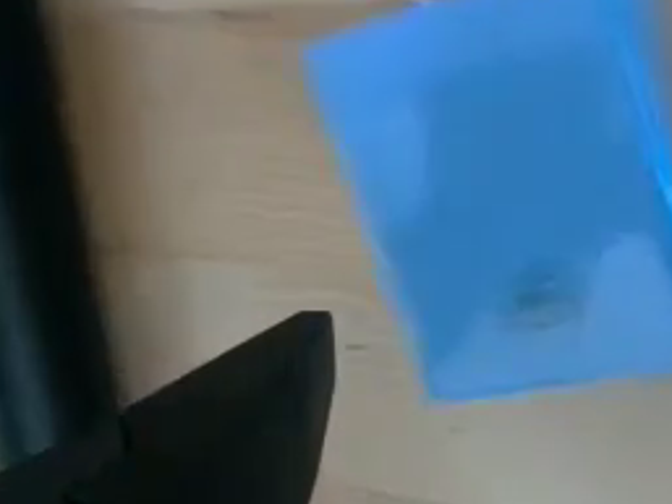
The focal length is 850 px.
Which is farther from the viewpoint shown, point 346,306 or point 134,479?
point 346,306

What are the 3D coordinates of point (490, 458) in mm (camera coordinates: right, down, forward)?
(29, 39, 160)

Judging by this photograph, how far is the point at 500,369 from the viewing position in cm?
11.8

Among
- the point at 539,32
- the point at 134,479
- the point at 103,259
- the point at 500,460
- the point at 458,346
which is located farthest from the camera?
the point at 103,259

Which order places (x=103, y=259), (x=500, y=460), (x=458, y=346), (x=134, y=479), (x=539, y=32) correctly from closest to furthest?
(x=134, y=479)
(x=539, y=32)
(x=458, y=346)
(x=500, y=460)
(x=103, y=259)

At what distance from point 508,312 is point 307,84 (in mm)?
59

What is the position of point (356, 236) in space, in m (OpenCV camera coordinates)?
(0.004, -0.003, 0.156)

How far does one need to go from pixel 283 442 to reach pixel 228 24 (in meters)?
0.088

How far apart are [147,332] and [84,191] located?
0.032 m

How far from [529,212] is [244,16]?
0.070 metres

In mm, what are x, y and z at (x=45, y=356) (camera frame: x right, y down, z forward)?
(-58, 21, 185)

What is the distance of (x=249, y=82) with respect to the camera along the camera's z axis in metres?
0.156

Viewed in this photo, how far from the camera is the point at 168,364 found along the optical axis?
0.625 ft

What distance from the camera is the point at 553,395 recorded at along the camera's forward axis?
149 mm

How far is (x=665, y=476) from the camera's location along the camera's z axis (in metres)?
0.144

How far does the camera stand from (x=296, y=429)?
0.314ft

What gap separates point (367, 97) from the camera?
0.373 ft

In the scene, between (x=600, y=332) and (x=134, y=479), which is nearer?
(x=134, y=479)

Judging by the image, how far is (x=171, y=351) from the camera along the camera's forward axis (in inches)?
7.43

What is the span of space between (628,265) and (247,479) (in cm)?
5.4

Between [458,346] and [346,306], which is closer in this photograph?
[458,346]

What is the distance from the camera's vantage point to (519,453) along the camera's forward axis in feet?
0.513

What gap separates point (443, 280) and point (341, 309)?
0.049 metres
